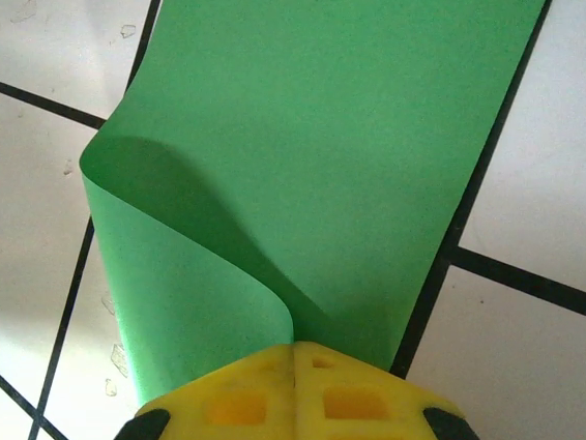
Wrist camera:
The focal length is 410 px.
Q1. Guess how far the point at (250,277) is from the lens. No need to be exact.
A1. Approx. 97 mm.

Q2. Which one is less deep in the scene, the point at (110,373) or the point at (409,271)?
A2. The point at (409,271).

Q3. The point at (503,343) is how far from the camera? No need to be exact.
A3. Approx. 78 mm.

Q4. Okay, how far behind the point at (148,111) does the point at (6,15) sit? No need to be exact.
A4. Approx. 34 mm.

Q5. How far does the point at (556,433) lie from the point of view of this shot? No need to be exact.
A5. Approx. 74 mm.

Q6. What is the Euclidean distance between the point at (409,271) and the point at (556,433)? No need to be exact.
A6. Approx. 38 mm.

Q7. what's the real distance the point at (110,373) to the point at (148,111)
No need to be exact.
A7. Approx. 79 mm.

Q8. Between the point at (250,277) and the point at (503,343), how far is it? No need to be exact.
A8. Approx. 54 mm.

